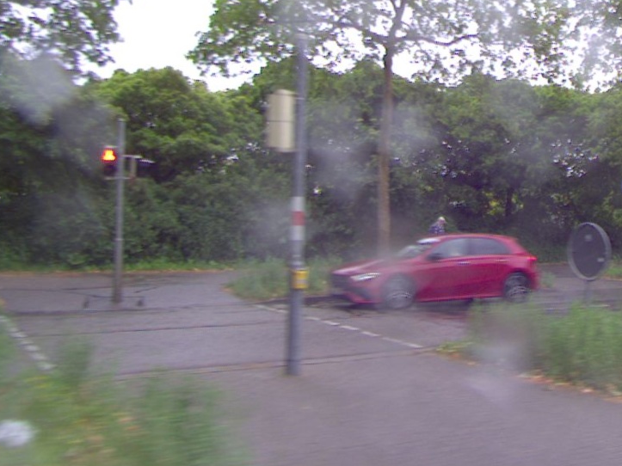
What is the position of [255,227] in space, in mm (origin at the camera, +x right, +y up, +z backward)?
(-1525, 157, -25417)

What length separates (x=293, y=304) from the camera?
9.17 meters

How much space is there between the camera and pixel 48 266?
21788 mm

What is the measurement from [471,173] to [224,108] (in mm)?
8657

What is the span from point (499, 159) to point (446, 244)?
12.1 metres

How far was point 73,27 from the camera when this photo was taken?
1832 cm

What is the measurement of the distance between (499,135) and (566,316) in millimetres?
20168

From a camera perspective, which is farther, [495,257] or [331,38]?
[331,38]

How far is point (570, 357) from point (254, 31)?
44.2ft

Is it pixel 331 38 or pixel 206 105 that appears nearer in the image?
pixel 331 38

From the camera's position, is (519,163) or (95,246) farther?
(519,163)

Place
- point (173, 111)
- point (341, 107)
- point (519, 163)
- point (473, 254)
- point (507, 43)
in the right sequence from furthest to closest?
point (519, 163)
point (173, 111)
point (341, 107)
point (507, 43)
point (473, 254)

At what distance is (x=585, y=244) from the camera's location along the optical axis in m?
9.88

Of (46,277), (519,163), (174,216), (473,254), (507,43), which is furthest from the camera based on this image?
(519,163)

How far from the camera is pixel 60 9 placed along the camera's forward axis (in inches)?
739

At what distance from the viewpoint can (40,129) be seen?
26.5 meters

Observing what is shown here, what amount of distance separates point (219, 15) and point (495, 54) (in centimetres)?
709

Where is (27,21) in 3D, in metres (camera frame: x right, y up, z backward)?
(-5.92, 4.39, -19.49)

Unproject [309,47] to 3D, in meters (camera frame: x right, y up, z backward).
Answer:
(0.01, 4.52, -21.75)

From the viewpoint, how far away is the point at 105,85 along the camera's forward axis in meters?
26.0

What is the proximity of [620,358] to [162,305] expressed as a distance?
9.29 metres

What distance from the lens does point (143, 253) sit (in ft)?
78.6

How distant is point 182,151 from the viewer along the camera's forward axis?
26.8 metres
